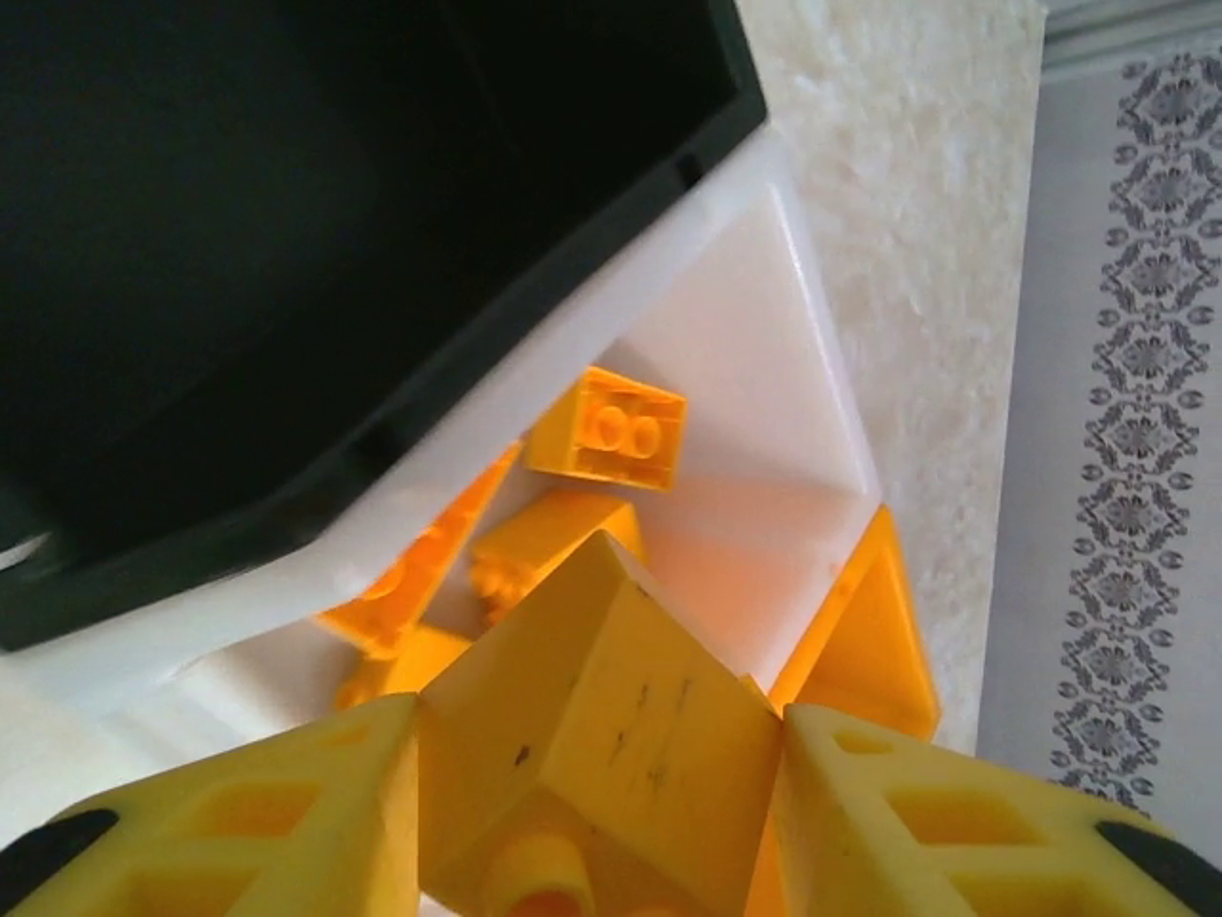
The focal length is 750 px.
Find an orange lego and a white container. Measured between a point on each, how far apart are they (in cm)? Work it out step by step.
Orange lego: pixel (613, 428), depth: about 22.5 cm
White container: pixel (707, 310), depth: about 21.6 cm
Offset across the image: about 4.3 cm
Depth offset = 22.5 - 21.6 = 0.9 cm
Total distance = sqrt(offset across the image^2 + depth offset^2) = sqrt(4.3^2 + 0.9^2) = 4.4 cm
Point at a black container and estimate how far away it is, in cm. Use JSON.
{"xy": [291, 218], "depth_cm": 17.4}
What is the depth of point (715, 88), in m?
0.167
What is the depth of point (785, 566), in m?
0.219
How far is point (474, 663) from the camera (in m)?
0.095
